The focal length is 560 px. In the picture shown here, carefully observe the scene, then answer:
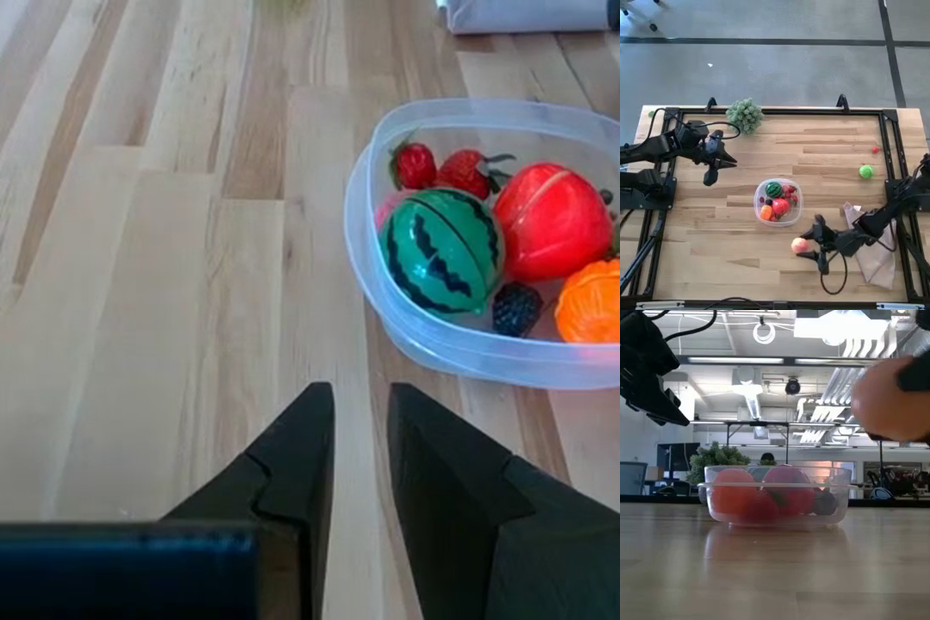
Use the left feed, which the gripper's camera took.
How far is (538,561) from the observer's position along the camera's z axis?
0.05 m

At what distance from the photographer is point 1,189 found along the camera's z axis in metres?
0.33

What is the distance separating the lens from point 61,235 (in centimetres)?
31.3

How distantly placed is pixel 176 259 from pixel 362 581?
7.32 inches

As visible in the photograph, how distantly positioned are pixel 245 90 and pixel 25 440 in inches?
10.73

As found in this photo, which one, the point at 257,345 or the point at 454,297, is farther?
the point at 257,345

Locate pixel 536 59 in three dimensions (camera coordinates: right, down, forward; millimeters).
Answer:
(178, -197, 435)

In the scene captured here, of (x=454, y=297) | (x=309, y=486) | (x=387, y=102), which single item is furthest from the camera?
(x=387, y=102)

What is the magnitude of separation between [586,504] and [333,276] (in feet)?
0.81

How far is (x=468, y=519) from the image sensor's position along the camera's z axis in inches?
2.57

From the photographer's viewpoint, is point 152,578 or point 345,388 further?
point 345,388

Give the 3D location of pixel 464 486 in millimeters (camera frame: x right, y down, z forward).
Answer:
(19, 21, 66)

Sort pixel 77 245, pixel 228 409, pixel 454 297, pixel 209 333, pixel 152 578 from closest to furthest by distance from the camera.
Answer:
1. pixel 152 578
2. pixel 454 297
3. pixel 228 409
4. pixel 209 333
5. pixel 77 245

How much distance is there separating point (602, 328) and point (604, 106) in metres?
0.24

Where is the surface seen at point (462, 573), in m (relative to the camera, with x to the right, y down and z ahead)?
(0.019, 0.032, 0.068)

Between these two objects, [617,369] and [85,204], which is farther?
[85,204]

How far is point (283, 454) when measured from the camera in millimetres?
74

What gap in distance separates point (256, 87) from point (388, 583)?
13.01 inches

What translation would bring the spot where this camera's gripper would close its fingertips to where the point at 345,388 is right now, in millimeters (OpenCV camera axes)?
(5, 17, 157)

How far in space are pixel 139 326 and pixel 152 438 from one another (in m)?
0.06

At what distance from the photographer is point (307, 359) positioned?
27.5 cm

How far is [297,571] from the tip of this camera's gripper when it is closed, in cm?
5.8

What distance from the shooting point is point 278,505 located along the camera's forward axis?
0.06 meters

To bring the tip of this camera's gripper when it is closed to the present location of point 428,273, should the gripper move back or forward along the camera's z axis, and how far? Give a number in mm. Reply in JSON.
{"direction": "forward", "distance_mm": 126}

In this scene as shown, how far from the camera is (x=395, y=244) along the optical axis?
24.4cm

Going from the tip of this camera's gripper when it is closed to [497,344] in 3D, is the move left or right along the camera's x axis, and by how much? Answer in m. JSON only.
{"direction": "right", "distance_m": 0.071}

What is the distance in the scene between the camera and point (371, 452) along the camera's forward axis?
24.9 cm
